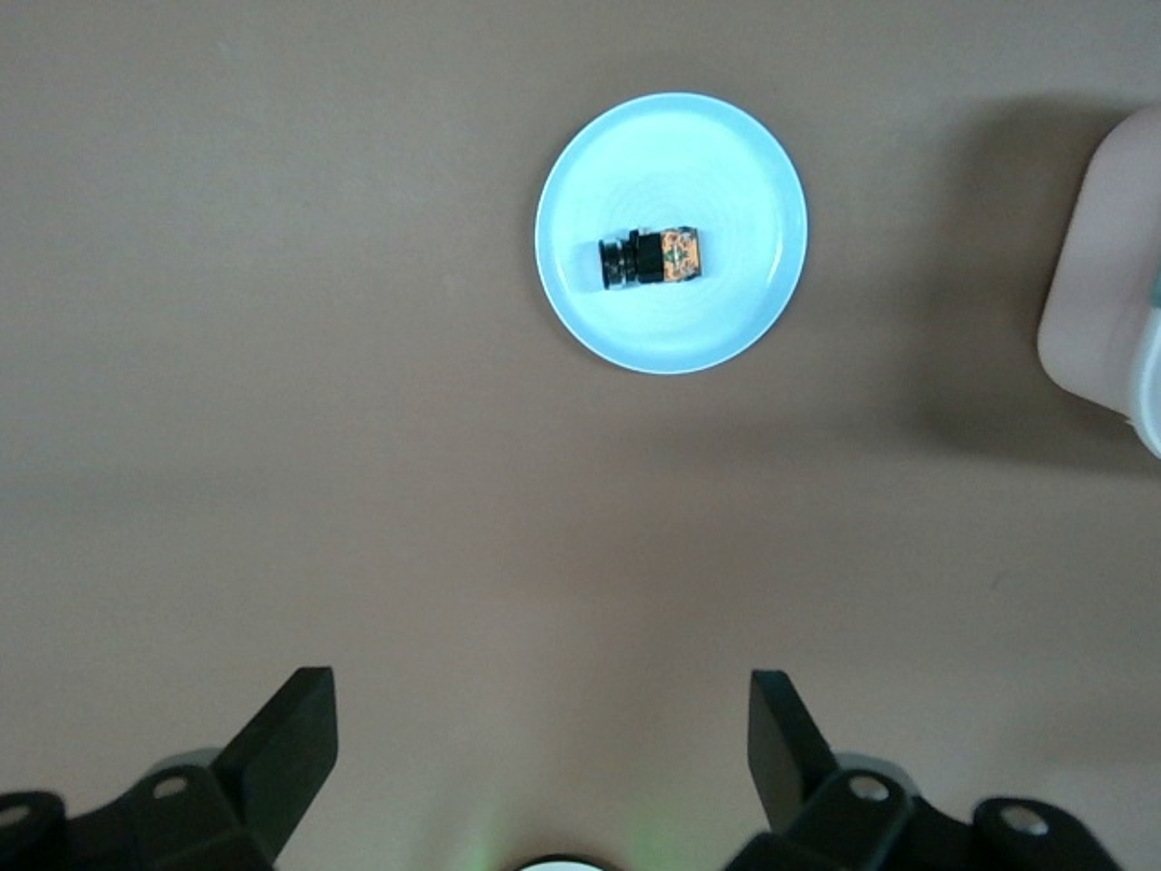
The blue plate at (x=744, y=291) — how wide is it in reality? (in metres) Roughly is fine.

About 0.19 metres.

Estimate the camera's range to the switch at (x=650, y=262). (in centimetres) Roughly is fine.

It's about 47 centimetres away.

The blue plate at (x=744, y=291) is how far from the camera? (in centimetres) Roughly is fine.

Maybe 50 centimetres.

